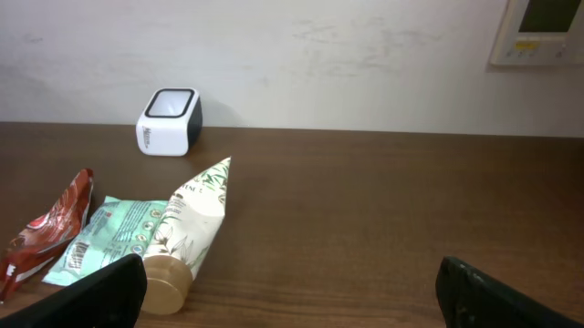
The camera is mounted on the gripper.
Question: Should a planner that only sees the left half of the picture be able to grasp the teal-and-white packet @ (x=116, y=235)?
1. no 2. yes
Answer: 2

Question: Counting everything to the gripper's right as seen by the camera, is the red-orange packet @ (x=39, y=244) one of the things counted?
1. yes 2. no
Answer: 2

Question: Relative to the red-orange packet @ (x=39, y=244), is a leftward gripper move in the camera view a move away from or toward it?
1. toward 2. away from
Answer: 1

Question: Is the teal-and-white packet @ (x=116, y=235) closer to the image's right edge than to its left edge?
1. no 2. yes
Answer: 1

